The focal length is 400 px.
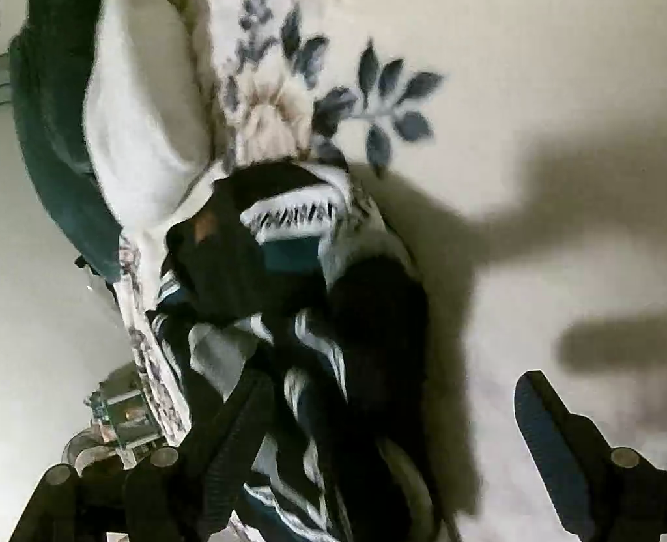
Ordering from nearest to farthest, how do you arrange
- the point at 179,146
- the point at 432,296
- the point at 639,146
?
1. the point at 639,146
2. the point at 432,296
3. the point at 179,146

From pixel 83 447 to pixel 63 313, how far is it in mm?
754

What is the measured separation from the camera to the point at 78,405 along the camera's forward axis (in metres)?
1.854

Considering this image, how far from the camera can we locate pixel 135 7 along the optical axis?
26.2 centimetres

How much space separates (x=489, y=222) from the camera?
0.130 m

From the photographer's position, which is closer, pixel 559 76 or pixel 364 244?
pixel 559 76

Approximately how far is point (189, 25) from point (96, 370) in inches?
86.50

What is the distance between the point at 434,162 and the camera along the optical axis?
14.4cm

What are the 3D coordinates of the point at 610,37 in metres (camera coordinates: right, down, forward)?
(0.076, -0.068, 0.079)

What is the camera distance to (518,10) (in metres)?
0.100

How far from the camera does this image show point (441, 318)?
0.159 meters

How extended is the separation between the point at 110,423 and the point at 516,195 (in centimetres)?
210.7

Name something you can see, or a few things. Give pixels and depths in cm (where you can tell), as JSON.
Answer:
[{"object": "white pillow", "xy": [142, 101], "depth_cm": 26.9}, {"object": "dark green cushion", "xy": [51, 101]}, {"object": "sweater", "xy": [377, 323], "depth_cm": 15.2}]

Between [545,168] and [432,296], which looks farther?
[432,296]

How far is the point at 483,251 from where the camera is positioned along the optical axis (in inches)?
5.33

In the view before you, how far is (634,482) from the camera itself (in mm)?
53

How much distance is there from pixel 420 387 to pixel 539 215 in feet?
0.297

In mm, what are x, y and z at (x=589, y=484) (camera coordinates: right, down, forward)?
(49, 43, 58)
